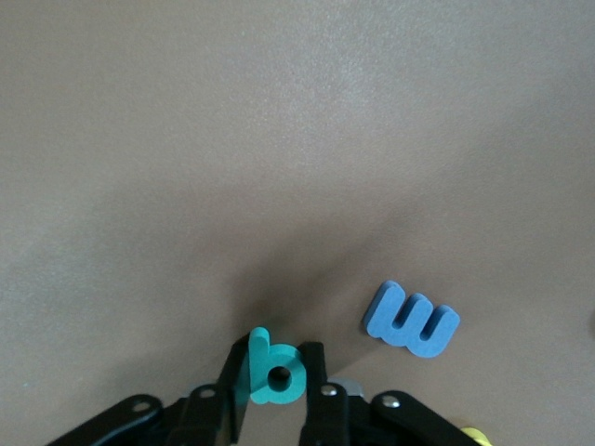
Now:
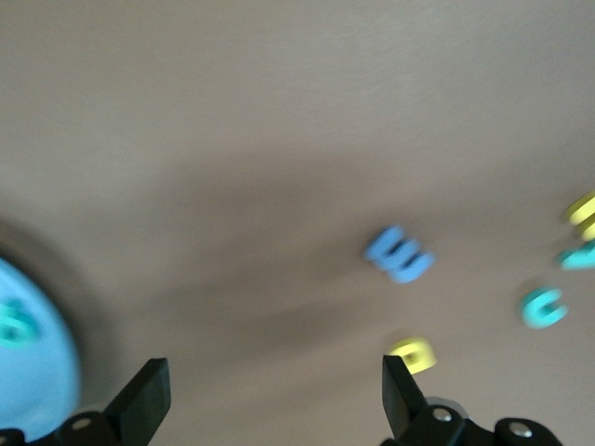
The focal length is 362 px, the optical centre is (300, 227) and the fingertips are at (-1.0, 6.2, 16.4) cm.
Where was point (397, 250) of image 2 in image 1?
[409, 314]
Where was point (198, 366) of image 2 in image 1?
out of view
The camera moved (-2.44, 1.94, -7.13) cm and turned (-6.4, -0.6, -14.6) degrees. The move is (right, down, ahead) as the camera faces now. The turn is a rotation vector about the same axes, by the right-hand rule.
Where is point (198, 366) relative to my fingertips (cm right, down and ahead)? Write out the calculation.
In image 1: out of view, so can't triangulate
Estimated depth: about 25.9 cm
Right of the camera: about -7.4 cm
Down from the camera: about 10.1 cm
From the fingertips = (right, down, depth) - fingertips = (-7.4, 10.1, 25.9) - (-1.0, 6.2, 16.4) = (-6.4, 3.9, 9.5) cm
Would the fingertips close on that exact spot? no
